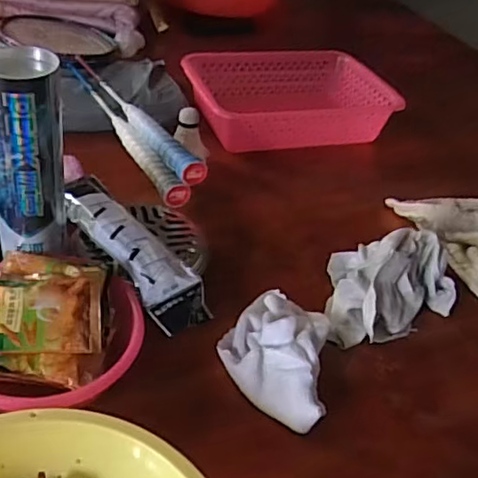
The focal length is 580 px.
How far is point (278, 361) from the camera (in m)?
0.520
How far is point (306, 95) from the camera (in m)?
0.888
